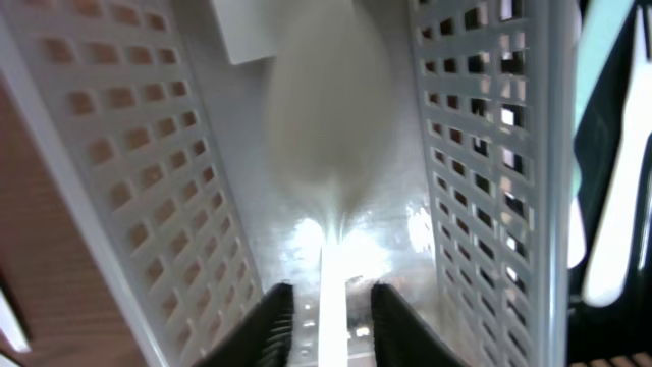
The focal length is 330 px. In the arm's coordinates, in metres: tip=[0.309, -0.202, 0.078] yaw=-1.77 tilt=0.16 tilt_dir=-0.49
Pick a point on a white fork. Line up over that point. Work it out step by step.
White fork: at (605, 276)
Where the gripper would land: (319, 198)
Offset right in the image ≈ 0.165 m
Offset up in the image ≈ -0.045 m
Image right, in the arm's axes = (cos(yaw), sin(yaw)) = (cos(-1.77), sin(-1.77)) = (-0.198, -0.980)
Image up, in the arm's axes = (-sin(yaw), cos(yaw)) = (0.980, -0.198)
Move = offset right · image right + offset up · image up = 0.165 · (-0.198, -0.980) + (-0.045) · (0.980, -0.198) = (-0.077, -0.153) m
New position = tip + move = (0.309, -0.202) + (-0.077, -0.153) = (0.232, -0.355) m
Distance to move = √((-0.077)² + (-0.153)²) = 0.171 m
Lined up already (within 0.02 m)? 0.171 ≥ 0.02, so no
